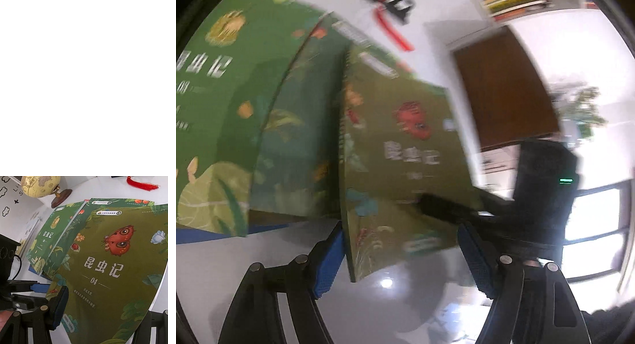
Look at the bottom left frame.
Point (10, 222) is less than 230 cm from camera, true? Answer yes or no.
yes
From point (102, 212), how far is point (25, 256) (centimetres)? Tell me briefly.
The distance from point (102, 212) to point (25, 256) is 39.0 cm.
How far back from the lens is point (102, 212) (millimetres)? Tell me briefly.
Measured from the camera, point (102, 212) is 183 mm away.
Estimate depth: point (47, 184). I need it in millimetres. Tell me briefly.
The camera is separated from point (47, 184) by 301 mm.
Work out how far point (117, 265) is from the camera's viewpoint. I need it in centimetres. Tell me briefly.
In camera coordinates, point (117, 265) has a depth of 10.4 cm.
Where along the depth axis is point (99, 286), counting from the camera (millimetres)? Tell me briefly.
Point (99, 286) sits 107 mm from the camera.
